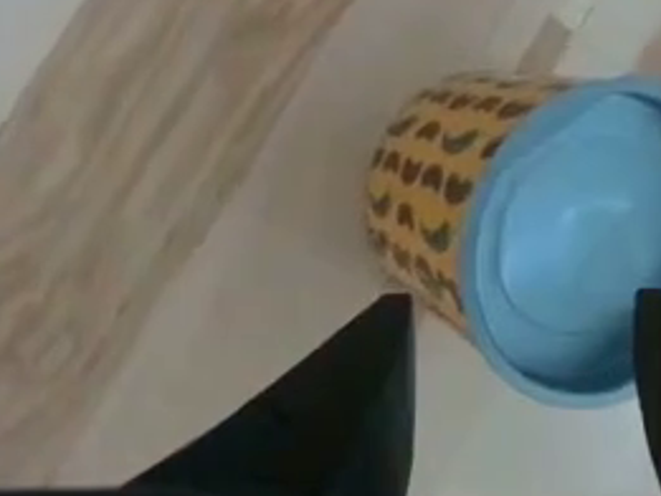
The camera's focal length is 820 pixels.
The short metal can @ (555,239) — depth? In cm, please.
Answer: From the lens, the short metal can @ (555,239) is about 17.4 centimetres away.
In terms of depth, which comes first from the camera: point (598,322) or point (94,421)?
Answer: Out of point (598,322) and point (94,421), closest to the camera is point (598,322).
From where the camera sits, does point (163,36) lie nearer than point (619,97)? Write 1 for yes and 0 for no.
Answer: 0
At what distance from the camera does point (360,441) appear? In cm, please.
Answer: Relative to the camera, point (360,441) sits at a depth of 7.1 centimetres.
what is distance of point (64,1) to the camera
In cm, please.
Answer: From where the picture was taken, point (64,1) is about 18.6 centimetres away.
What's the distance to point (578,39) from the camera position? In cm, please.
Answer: The camera is separated from point (578,39) by 22.1 centimetres.
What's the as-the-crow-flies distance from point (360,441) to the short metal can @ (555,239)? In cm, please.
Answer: Point (360,441) and the short metal can @ (555,239) are 11.5 centimetres apart.
